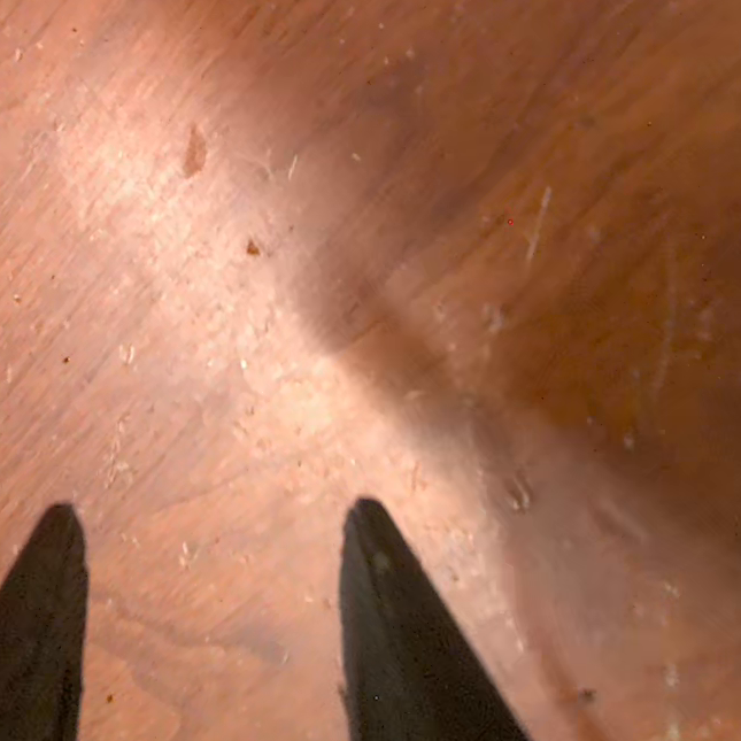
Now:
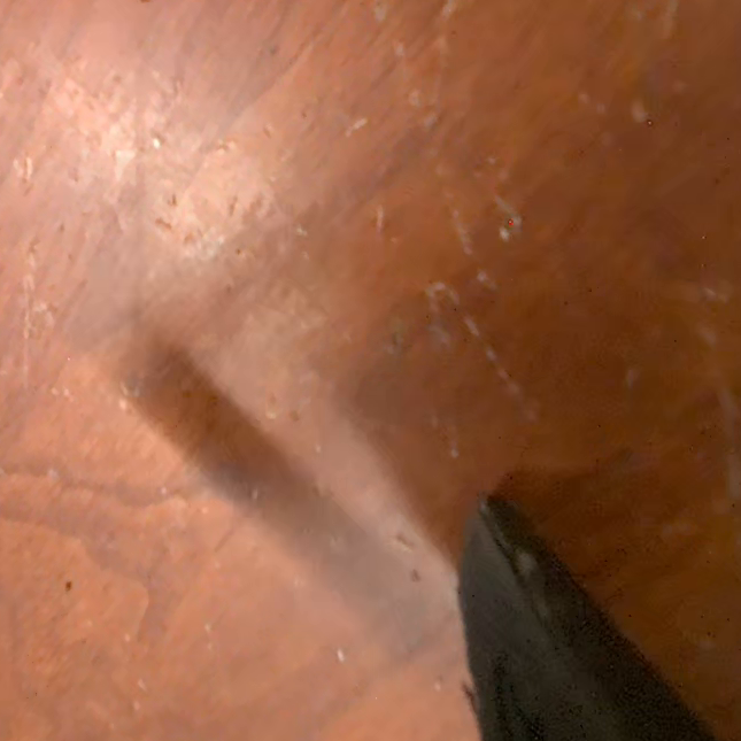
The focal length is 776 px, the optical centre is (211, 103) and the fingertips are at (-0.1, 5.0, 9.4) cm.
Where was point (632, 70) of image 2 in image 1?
[627, 411]
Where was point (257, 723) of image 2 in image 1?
out of view
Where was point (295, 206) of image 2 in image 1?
[352, 442]
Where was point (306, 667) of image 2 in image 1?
out of view
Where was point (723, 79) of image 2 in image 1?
[693, 435]
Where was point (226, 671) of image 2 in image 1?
out of view
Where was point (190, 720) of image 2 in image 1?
out of view
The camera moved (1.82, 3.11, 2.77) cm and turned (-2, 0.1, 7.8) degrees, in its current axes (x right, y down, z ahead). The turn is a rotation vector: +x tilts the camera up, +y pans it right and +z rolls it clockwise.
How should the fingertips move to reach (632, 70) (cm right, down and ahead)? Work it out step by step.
In image 1: (627, 411)
Lens distortion: small, but non-square pixels can throw off triangulation
Depth ≈ 8.1 cm
Right of the camera = (x - centre x) · depth / focal length = (632 - 211) · 8.1 / 776 = 4.4 cm
Down from the camera = (y - centre y) · depth / focal length = (70 - 103) · 8.1 / 776 = -0.3 cm
Offset = (right, down, depth) - fingertips = (4.4, -0.3, 8.1) - (-0.1, 5.0, 9.4) = (4.5, -5.3, -1.3) cm
Would closing now pinch that exact spot? no
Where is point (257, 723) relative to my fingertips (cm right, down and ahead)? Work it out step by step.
In image 1: out of view, so can't triangulate
Depth ≈ 11.6 cm
Right of the camera ≈ 0.7 cm
Down from the camera ≈ 8.7 cm
Offset = (right, down, depth) - fingertips = (0.7, 8.7, 11.6) - (-0.1, 5.0, 9.4) = (0.8, 3.7, 2.2) cm
Would closing now pinch that exact spot? no
